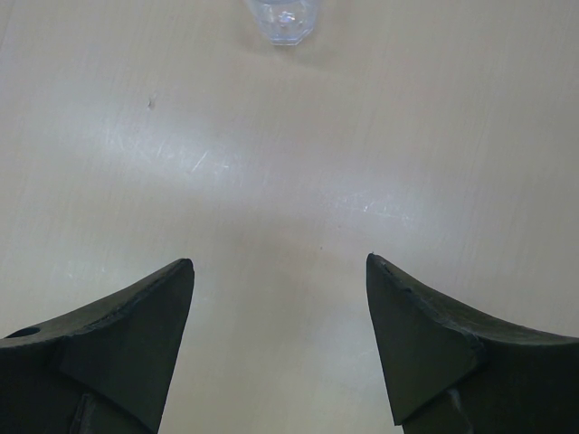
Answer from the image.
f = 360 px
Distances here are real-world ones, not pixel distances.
the point at (471,148)–the point at (248,233) distance:
18.7 cm.
depth at the point at (269,98):
28.5 cm.
depth to the point at (471,148):
27.7 cm.
the point at (180,97) observed depth:
28.8 cm.
